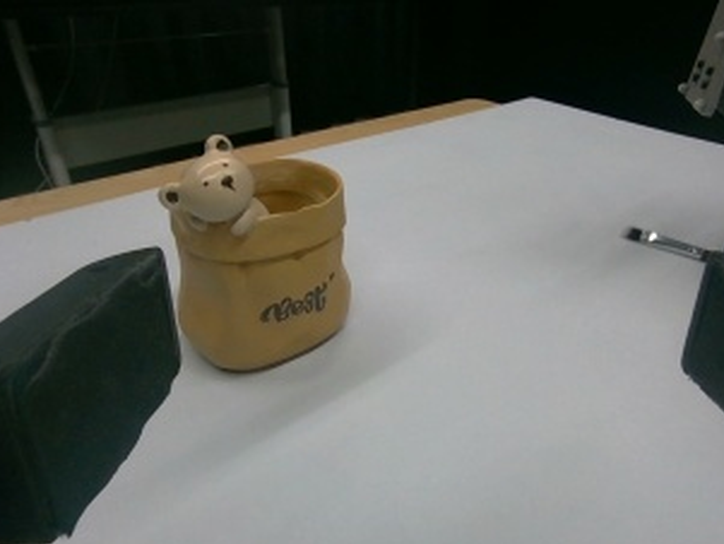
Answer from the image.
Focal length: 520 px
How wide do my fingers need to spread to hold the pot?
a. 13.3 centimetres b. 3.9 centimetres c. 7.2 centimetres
c. 7.2 centimetres

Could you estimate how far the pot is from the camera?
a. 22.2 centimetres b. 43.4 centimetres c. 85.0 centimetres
a. 22.2 centimetres

